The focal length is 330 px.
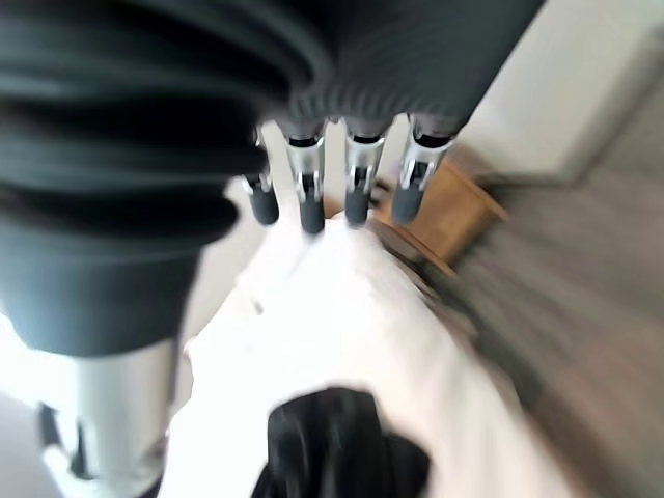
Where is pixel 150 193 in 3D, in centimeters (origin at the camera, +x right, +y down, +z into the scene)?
(-3.1, -1.3, 6.1)

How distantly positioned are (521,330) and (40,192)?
3.960ft

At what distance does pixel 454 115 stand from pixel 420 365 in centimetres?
41.2

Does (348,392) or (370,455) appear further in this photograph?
(348,392)

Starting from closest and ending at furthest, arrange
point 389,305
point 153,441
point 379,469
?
1. point 153,441
2. point 379,469
3. point 389,305

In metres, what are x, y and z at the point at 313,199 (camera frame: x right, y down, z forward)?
(-0.001, -0.031, 0.157)

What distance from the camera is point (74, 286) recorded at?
75mm

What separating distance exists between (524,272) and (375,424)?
1036 millimetres

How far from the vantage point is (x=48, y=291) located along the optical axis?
2.91 inches

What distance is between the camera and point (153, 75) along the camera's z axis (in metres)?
0.05

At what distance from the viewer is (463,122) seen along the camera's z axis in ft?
0.28

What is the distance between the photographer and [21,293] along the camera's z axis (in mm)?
74

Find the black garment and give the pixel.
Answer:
(333, 440)

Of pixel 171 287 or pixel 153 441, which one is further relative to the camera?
pixel 153 441

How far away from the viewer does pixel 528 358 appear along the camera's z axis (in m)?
0.96

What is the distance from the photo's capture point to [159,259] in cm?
8.1

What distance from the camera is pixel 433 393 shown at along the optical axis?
0.39 m

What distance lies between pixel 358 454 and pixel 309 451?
0.154 ft
